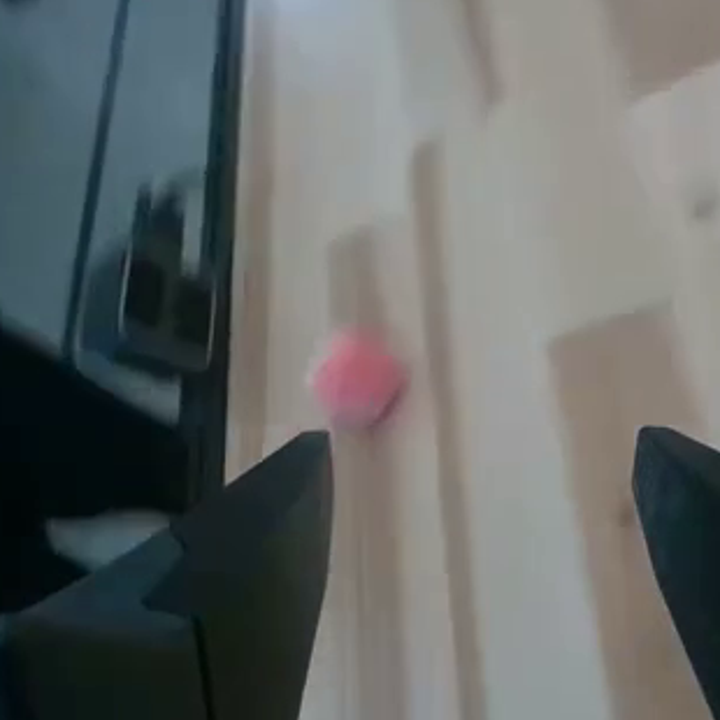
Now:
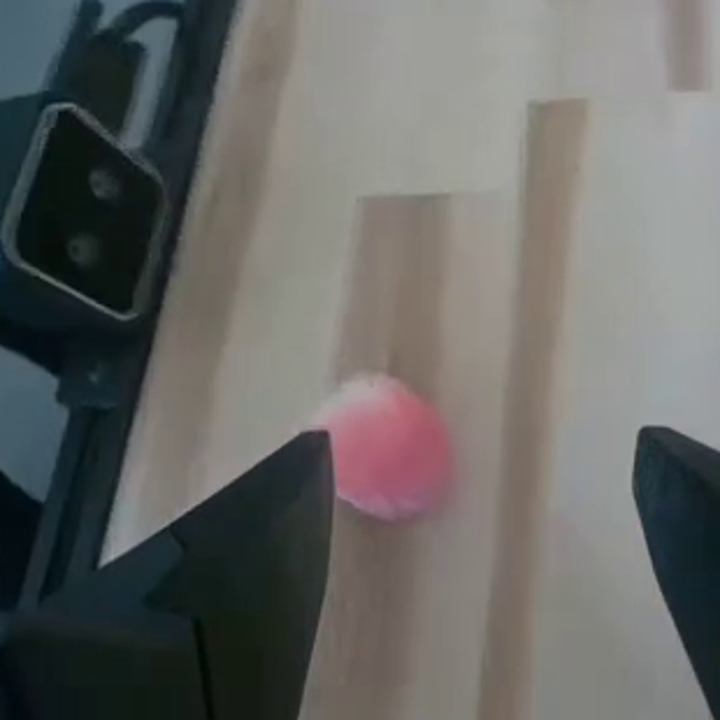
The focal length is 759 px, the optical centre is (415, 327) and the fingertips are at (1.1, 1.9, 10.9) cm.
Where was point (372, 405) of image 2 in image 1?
[344, 344]
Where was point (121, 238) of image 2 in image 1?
[192, 318]
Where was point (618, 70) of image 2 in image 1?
[451, 112]
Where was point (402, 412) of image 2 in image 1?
[361, 343]
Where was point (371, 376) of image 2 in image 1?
[341, 331]
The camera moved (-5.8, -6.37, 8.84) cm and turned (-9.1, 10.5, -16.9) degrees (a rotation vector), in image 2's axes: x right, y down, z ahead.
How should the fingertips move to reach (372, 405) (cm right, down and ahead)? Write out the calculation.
In image 1: (344, 344)
Lens distortion: small
Without the rotation = (344, 344) rotated by (9.1, -10.5, 16.9) degrees = (216, 179)
Parallax in y = 179 - 405 = -226 px
Pixels from centre = 179 - 327 = -148 px
Depth = (focal length * move down - pixels from centre * move ahead) / parallax = (759 * (-6.37) - (-148) * 8.84) / (-226) = (-4834.83 - (-1308.32)) / (-226) = -3526.51 / (-226) = 15.6 cm
Right of the camera = (x - centre x) * depth / focal length = (372 - 415) * 15.6 / 759 = -0.9 cm
Down from the camera = (y - centre y) * depth / focal length = (405 - 327) * 15.6 / 759 = 1.6 cm
From the fingertips = (right, down, depth) - fingertips = (-0.9, 1.6, 15.6) - (1.1, 1.9, 10.9) = (-2.0, -0.3, 4.7) cm
Is that point where the fingertips would close? no
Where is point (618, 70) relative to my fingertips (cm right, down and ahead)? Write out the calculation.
In image 1: (451, 112)
Lens distortion: small
Without the rotation = (451, 112) rotated by (9.1, -10.5, 16.9) degrees = (395, -24)
Parallax in x = 395 - 618 = -223 px
Pixels from centre = 395 - 415 = -20 px
Depth = (focal length * move right - pixels from centre * move ahead) / parallax = (759 * (-5.8) - (-20) * 8.84) / (-223) = (-4402.2 - (-176.8)) / (-223) = -4225.4 / (-223) = 18.9 cm
Right of the camera = (x - centre x) * depth / focal length = (618 - 415) * 18.9 / 759 = 5.1 cm
Down from the camera = (y - centre y) * depth / focal length = (70 - 327) * 18.9 / 759 = -6.4 cm
From the fingertips = (right, down, depth) - fingertips = (5.1, -6.4, 18.9) - (1.1, 1.9, 10.9) = (4.0, -8.3, 8.0) cm
Is that point where the fingertips would close? no
